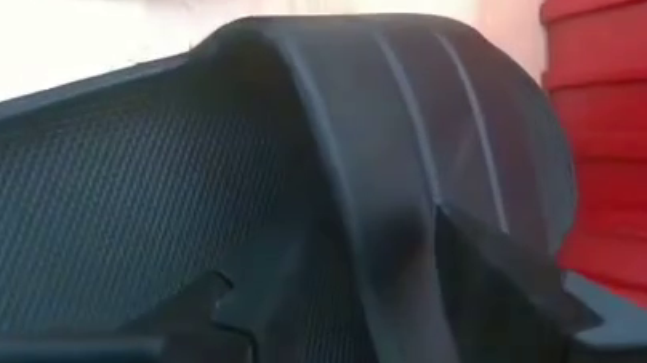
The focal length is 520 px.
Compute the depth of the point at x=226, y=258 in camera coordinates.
0.130 m
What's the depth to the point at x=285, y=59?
0.104 m
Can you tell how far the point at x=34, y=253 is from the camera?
0.111 m
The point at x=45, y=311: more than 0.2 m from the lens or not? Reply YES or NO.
NO
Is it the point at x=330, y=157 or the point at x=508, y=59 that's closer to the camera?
the point at x=330, y=157
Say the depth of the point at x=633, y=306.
0.066 m
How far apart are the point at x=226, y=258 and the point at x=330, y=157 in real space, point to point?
0.044 m
